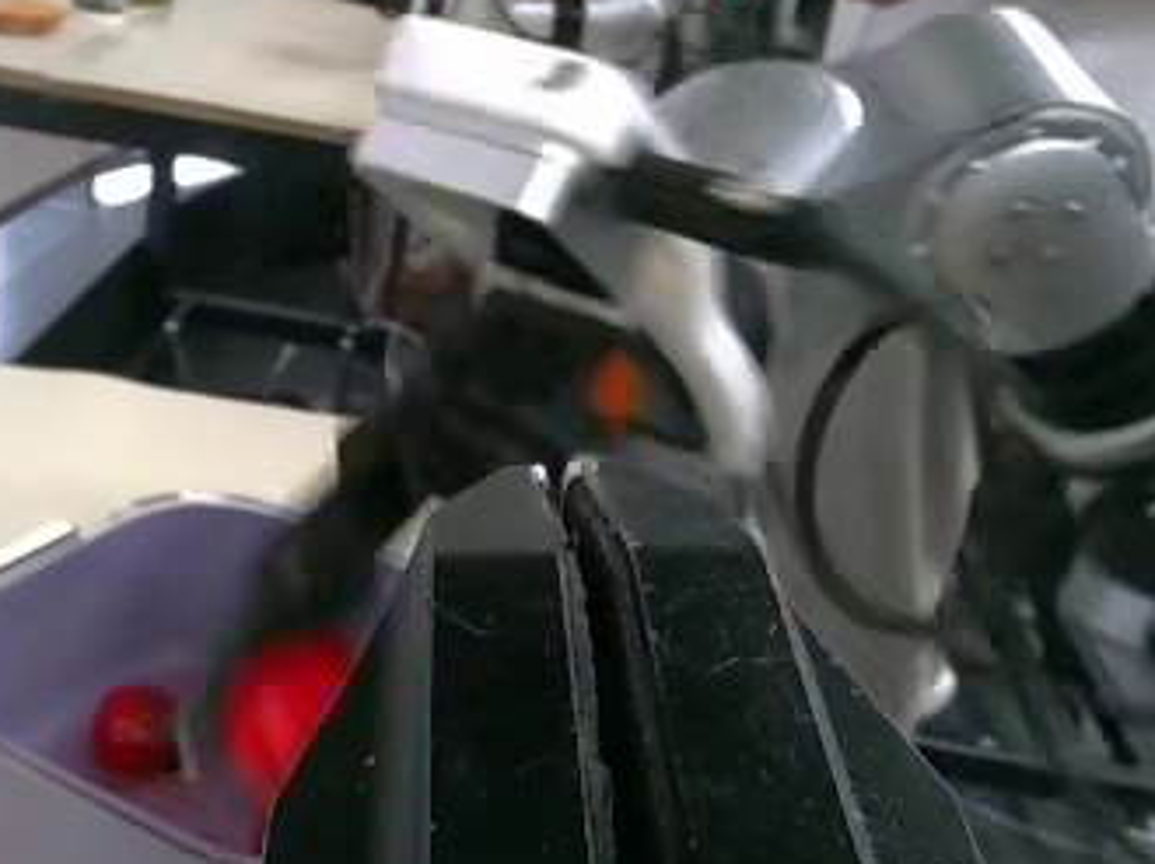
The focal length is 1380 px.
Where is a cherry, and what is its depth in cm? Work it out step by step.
Location: (131, 739)
Endpoints: (134, 687), (134, 778)
Size in the image = 778 − 687 = 91 px
Physical size ≈ 2.5 cm
Distance from the camera = focal length × physical size ÷ size in the image = 1380 × 2.5 ÷ 91 = 37.9 cm
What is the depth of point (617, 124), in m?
0.260
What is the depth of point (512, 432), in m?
0.284
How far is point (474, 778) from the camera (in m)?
0.062
